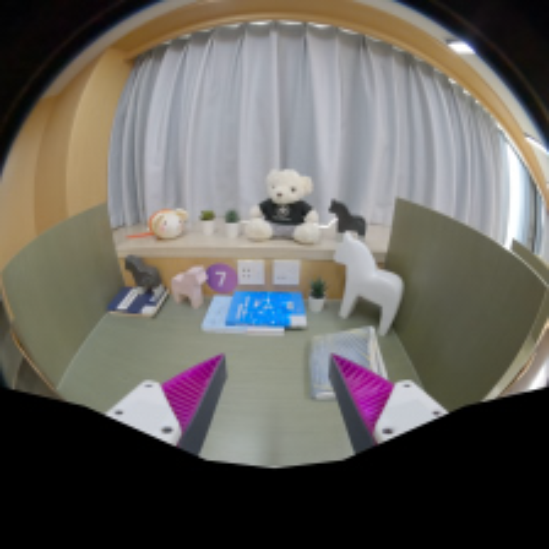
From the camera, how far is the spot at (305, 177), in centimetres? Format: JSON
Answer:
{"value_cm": 67.3}
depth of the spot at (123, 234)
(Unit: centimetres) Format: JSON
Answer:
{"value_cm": 89.2}
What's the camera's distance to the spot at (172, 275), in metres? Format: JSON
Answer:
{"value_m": 0.734}
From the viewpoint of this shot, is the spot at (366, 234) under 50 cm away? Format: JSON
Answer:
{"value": false}
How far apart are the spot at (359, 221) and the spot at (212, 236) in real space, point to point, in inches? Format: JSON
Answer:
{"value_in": 21.1}
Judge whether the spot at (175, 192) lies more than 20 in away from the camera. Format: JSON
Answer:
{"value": true}
